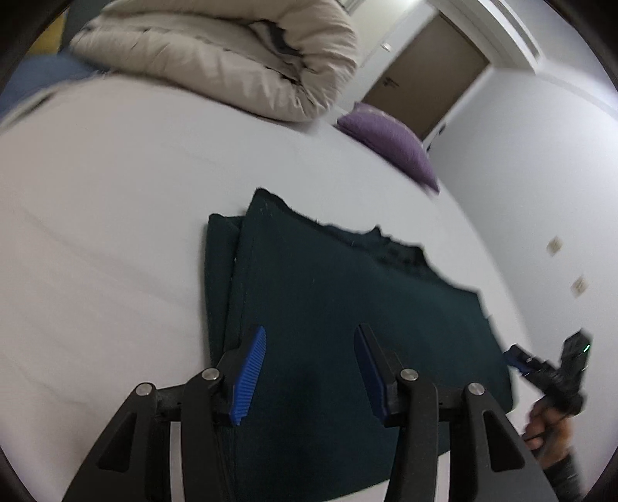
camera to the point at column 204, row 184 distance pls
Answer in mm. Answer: 230 millimeters
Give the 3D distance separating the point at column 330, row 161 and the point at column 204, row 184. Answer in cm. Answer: 29.0 centimeters
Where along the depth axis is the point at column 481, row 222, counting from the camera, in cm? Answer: 149.3 centimeters
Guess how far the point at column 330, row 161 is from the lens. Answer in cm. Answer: 44.1 centimeters
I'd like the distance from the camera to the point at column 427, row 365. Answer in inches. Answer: 8.4 inches
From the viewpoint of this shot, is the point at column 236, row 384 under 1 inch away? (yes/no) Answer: no
